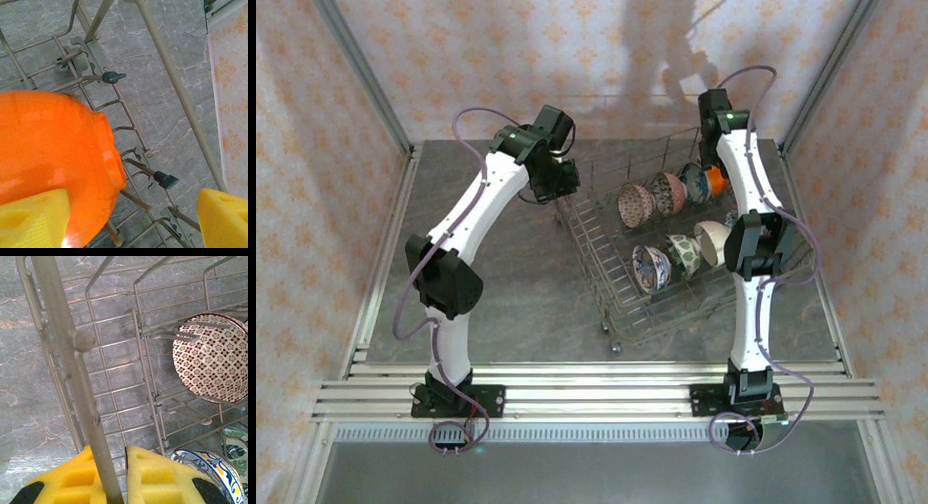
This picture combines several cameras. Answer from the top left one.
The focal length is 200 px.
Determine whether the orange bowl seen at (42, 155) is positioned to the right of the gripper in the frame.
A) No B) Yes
A

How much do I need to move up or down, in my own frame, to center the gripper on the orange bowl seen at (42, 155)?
Up: 0.8 inches.

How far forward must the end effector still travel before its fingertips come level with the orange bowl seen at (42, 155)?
0.3 inches.

